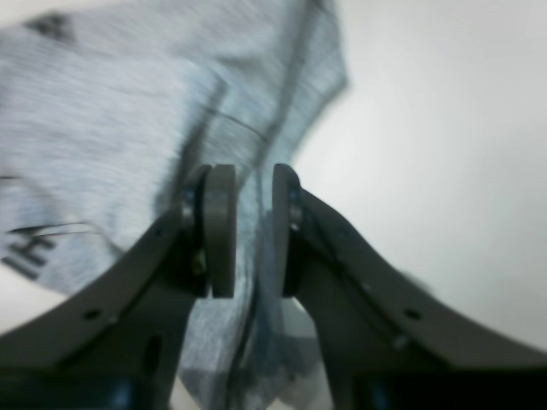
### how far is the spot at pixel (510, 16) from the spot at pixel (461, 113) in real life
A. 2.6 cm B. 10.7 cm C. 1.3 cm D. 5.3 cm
D

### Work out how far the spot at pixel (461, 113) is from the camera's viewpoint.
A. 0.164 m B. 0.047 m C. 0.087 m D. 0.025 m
A

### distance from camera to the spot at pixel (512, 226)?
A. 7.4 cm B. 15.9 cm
B

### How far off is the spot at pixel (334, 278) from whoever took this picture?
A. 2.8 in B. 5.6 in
A

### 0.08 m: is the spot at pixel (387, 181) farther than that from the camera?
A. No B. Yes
B

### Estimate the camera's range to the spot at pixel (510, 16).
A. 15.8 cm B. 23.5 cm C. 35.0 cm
A

